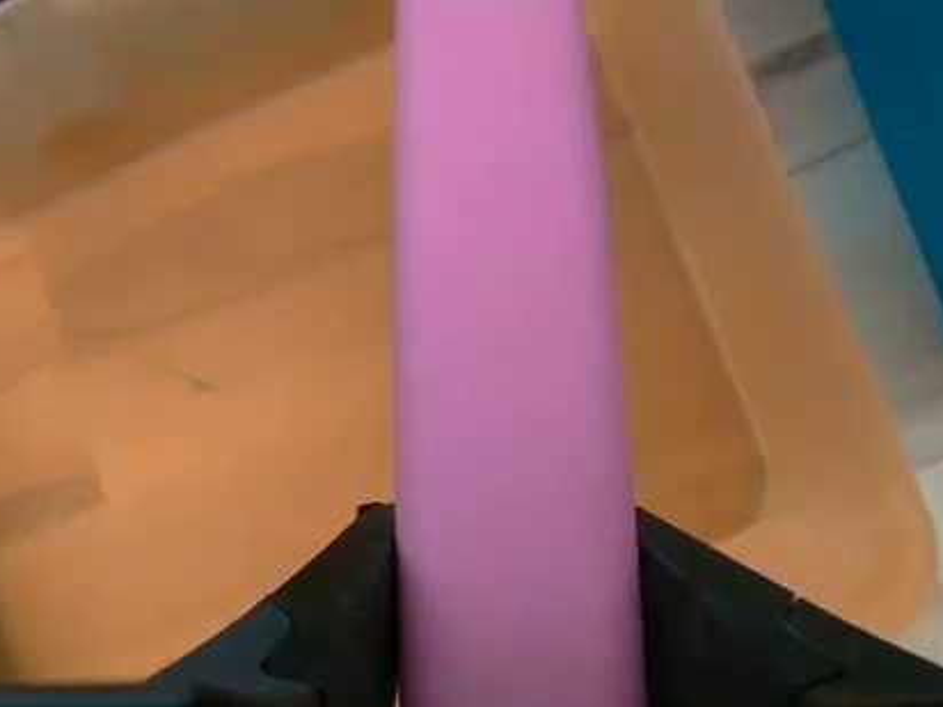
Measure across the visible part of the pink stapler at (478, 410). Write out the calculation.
True size ≈ 2.9 cm
Endpoints: (396, 413), (622, 406)
Size in the image = sqrt((622 - 396)^2 + (413 - 406)^2) = 226 px
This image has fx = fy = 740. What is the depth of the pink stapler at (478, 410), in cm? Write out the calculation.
Distance = focal length * true size / size in the image = 740 * 2.9 / 226 = 9.5 cm
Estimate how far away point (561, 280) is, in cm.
9.7
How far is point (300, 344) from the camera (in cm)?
21.7
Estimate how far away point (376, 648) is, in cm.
7.9
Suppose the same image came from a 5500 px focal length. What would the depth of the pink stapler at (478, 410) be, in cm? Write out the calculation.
Distance = focal length * true size / size in the image = 5500 * 2.9 / 226 = 70.6 cm
